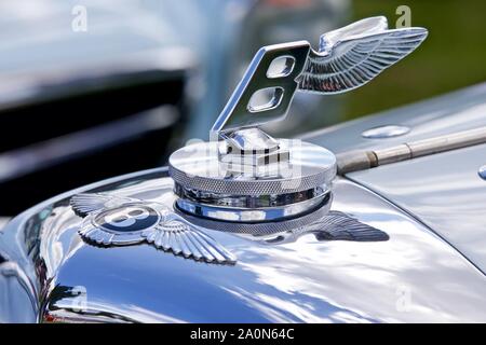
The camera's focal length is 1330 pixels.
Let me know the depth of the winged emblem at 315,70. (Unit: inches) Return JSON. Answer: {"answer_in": 24.4}
